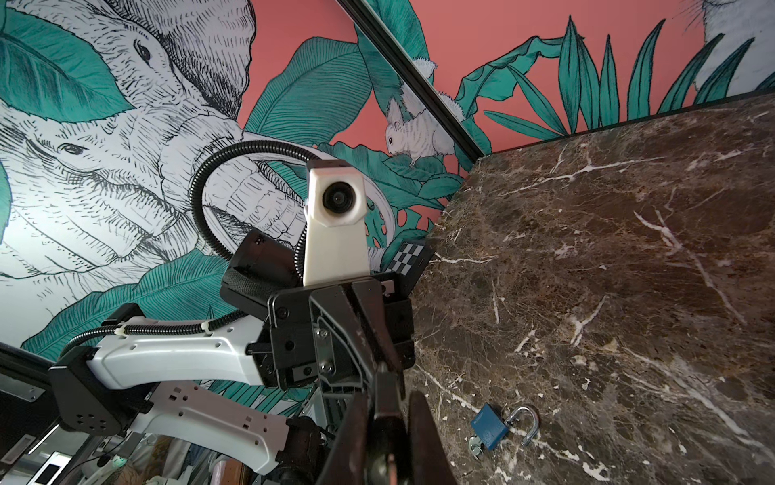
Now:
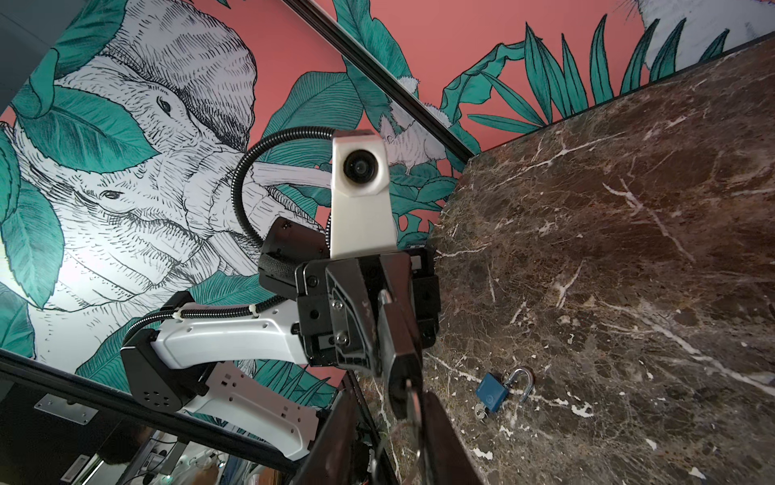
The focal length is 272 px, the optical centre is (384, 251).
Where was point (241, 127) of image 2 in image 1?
[233, 89]
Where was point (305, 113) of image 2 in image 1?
[307, 84]
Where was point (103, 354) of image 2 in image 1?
[55, 329]
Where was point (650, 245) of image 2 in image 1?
[689, 294]
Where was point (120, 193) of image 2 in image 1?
[83, 148]
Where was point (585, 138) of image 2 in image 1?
[615, 157]
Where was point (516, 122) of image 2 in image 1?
[535, 126]
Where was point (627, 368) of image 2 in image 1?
[654, 433]
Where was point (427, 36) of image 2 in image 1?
[453, 16]
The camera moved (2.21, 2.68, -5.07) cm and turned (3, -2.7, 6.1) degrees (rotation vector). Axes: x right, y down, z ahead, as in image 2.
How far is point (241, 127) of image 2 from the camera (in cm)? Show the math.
Match in image 1: (233, 89)
Lens distortion: small, but non-square pixels can throw off triangulation
Depth by eye ~ 69.2 cm
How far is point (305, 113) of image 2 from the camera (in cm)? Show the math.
Match in image 1: (307, 84)
Lens distortion: small, but non-square pixels can throw off triangulation
Depth by eye ~ 74.2 cm
